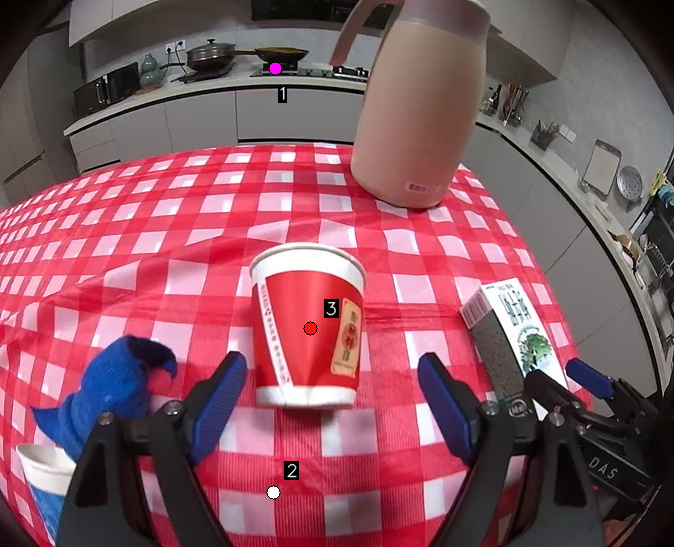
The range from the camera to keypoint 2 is 11.3 centimetres.
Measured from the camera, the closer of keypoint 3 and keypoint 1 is keypoint 3.
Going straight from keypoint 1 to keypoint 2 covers 175.6 centimetres.
